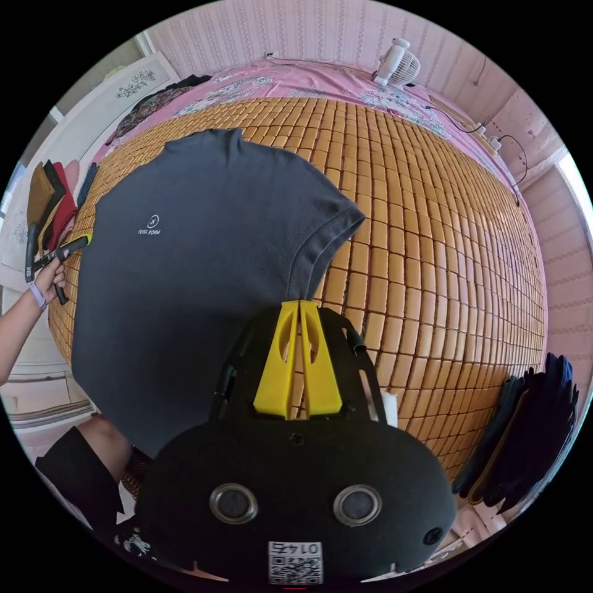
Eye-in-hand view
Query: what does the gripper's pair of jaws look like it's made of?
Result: The jaws look like they're made of plastic.
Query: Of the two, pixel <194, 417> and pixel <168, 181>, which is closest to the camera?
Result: Pixel <194, 417>
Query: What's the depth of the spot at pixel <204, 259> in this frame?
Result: 0.207 m
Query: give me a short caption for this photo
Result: A gripper reaches toward the sleeve of a dark gray t-shirt laid on a tiled mat over a bed.
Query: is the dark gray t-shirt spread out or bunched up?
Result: It's spread out flat.
